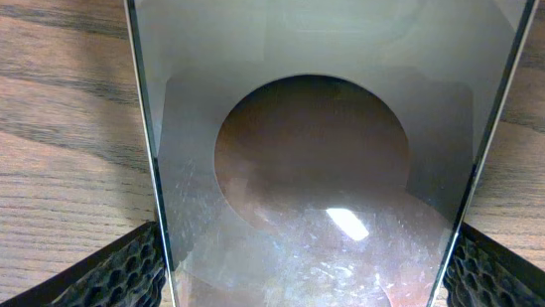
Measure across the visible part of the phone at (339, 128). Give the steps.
Actual size: about 8.3 cm
Opposite edges: (145, 128), (493, 128)
Apparent size = 493 - 145 = 348 px
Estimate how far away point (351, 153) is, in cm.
7.8
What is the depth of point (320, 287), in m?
0.096
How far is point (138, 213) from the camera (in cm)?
9.5
